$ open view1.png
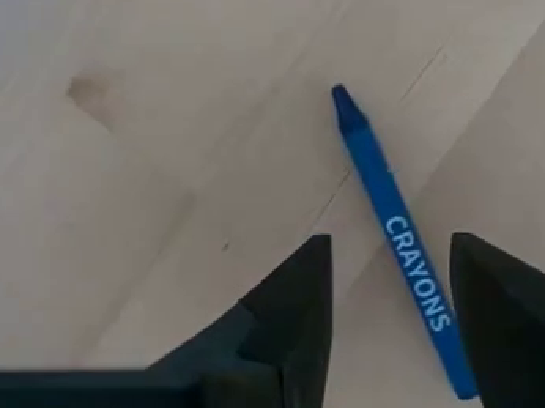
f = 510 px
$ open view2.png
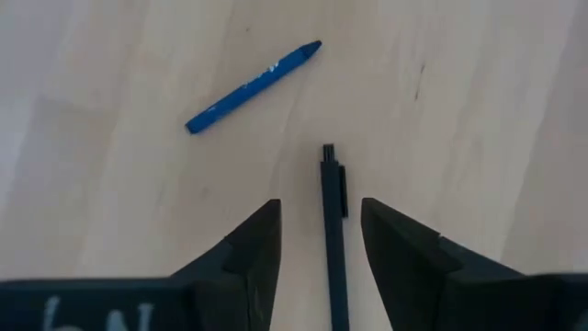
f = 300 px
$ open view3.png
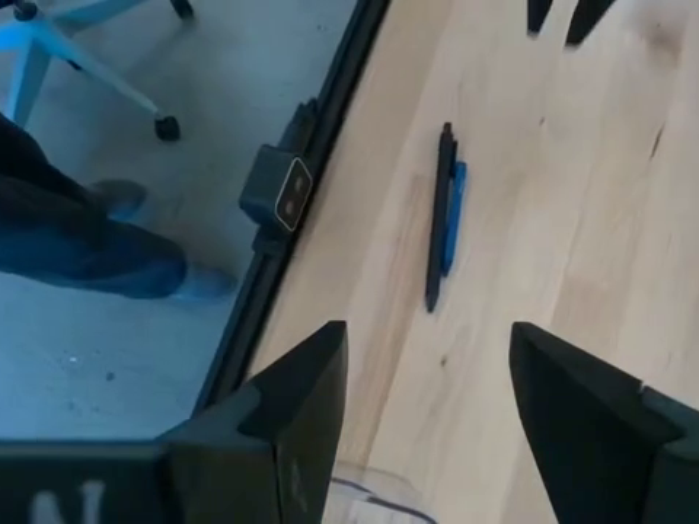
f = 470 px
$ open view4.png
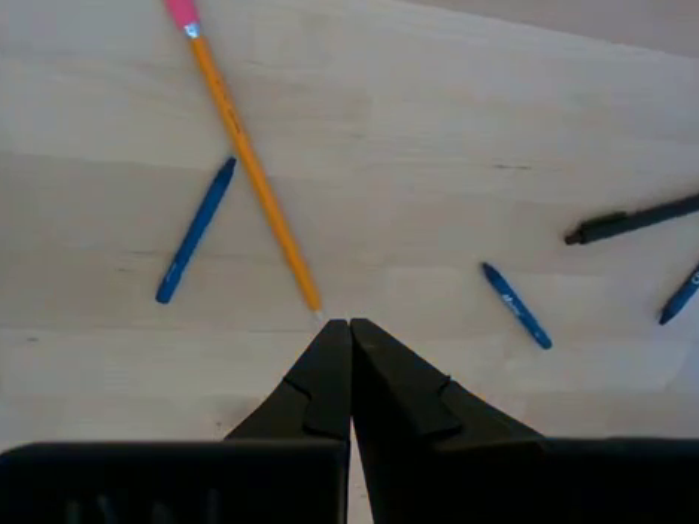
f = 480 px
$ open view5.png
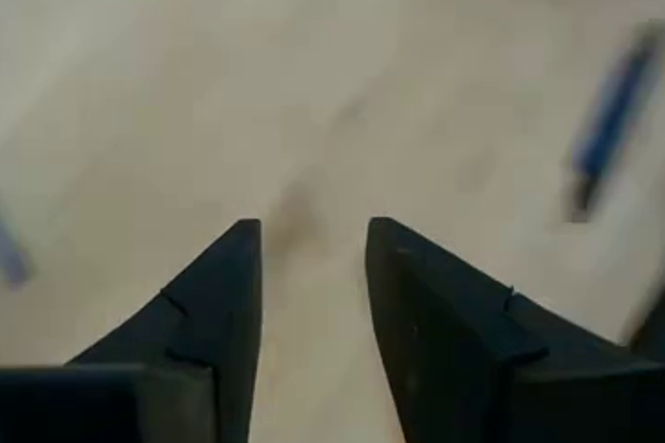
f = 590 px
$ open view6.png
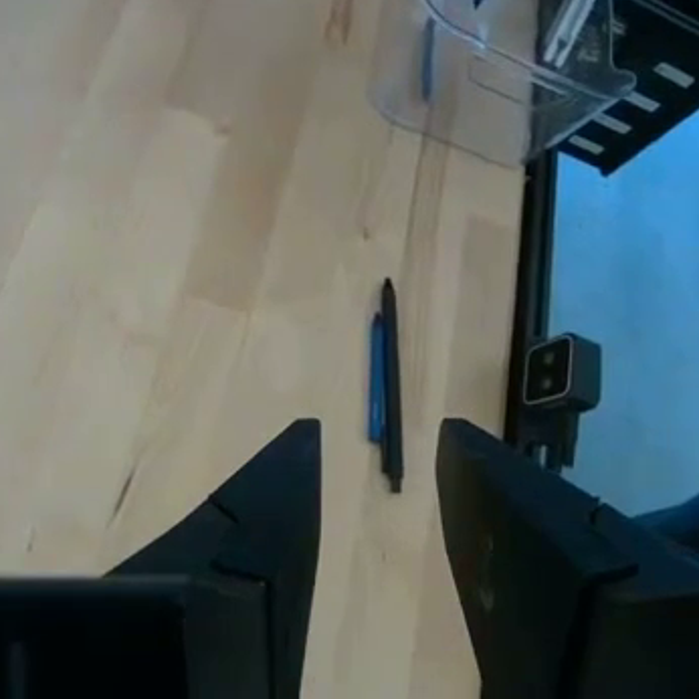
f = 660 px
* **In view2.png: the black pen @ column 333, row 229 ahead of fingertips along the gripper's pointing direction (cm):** 4.6
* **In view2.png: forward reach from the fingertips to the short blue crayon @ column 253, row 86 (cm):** 7.5
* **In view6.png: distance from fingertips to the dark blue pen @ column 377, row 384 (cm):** 32.0
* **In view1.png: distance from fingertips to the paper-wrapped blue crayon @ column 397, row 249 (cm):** 2.0
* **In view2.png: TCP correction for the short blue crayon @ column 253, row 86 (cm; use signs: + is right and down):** (-3.3, -3.7)
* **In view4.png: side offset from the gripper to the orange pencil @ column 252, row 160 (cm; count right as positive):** -3.5
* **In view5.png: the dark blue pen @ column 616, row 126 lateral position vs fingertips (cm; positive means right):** 22.4
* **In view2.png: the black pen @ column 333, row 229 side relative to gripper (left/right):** right
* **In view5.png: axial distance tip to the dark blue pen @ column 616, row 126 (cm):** 26.9
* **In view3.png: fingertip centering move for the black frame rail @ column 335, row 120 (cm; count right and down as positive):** (-4.9, -2.9)
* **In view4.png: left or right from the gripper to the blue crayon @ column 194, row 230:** left
